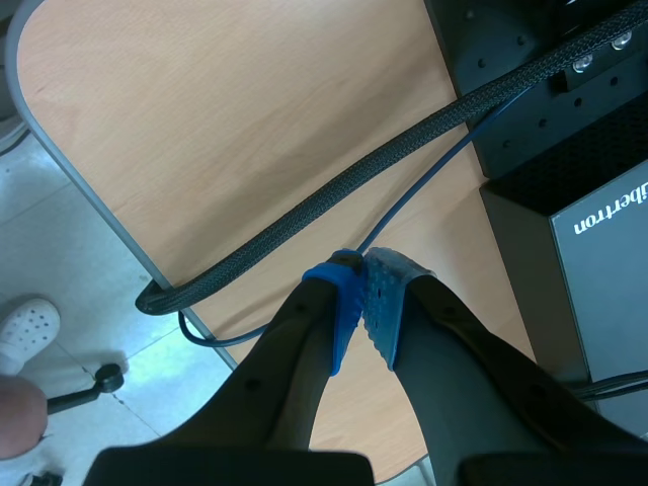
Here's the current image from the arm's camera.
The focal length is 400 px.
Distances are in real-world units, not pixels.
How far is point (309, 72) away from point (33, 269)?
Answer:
100 centimetres
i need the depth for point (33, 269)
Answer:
95 centimetres
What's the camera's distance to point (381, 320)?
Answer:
12 centimetres
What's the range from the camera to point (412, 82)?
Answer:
26 centimetres
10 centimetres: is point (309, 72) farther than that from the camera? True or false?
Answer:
true
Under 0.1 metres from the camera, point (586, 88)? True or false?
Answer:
false
